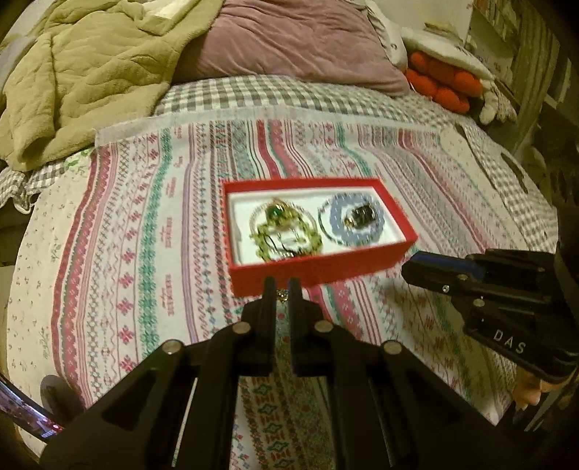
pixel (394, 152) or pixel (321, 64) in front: pixel (394, 152)
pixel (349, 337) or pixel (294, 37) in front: pixel (349, 337)
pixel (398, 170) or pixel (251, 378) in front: pixel (251, 378)
